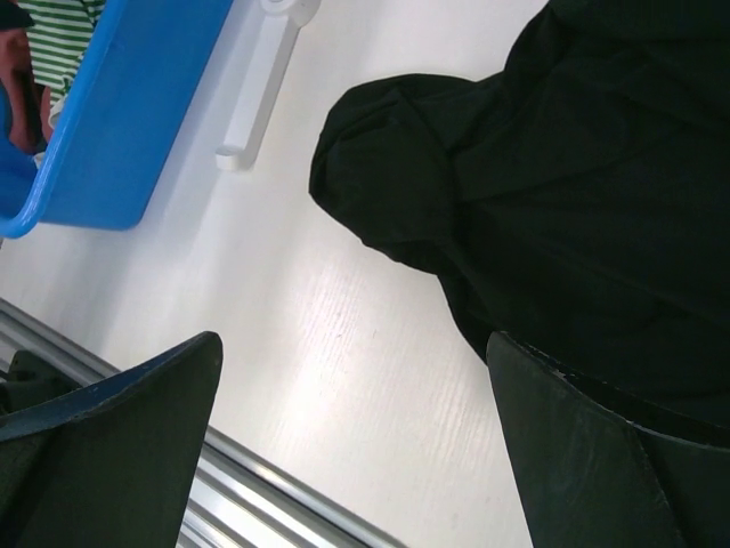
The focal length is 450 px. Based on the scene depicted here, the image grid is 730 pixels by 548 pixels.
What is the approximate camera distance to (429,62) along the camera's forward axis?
0.38 m

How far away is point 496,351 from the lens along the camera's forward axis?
5.52 inches

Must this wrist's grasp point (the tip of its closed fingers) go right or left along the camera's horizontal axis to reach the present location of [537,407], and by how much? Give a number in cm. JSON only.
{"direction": "right", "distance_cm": 4.6}

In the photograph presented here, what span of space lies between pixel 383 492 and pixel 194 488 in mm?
192

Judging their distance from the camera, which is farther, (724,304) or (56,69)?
(56,69)

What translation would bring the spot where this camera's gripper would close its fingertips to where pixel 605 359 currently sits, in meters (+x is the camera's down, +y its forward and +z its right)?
(0.029, 0.118, 0.148)

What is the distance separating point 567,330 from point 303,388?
8.59 inches

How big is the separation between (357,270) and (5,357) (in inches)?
19.80

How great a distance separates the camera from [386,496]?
34.2 centimetres

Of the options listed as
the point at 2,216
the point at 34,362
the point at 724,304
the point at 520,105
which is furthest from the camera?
the point at 34,362

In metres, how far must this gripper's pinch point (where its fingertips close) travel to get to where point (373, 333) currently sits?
0.22

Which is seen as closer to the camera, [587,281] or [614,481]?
[614,481]

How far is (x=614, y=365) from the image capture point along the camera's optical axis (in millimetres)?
266

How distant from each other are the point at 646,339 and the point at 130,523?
28.0 cm

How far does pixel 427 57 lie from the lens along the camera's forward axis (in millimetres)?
383

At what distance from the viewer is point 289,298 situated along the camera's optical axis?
40.4 cm

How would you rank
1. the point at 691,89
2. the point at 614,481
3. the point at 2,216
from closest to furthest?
the point at 614,481, the point at 691,89, the point at 2,216

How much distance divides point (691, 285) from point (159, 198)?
1.614 ft

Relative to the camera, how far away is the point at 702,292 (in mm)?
258

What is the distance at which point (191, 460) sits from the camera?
12.1cm

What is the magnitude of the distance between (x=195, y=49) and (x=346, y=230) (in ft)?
0.90

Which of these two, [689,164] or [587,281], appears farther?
[587,281]

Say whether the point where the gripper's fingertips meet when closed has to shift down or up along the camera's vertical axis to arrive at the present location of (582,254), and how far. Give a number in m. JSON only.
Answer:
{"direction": "up", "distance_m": 0.036}

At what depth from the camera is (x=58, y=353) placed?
1.726 feet

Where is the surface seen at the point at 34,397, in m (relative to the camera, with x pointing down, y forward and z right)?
(0.125, 0.461, -0.345)

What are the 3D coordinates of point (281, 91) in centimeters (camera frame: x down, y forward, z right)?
(-18.5, 44.4, -8.4)

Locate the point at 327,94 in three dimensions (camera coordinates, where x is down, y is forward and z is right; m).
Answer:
(-0.173, 0.421, -0.035)
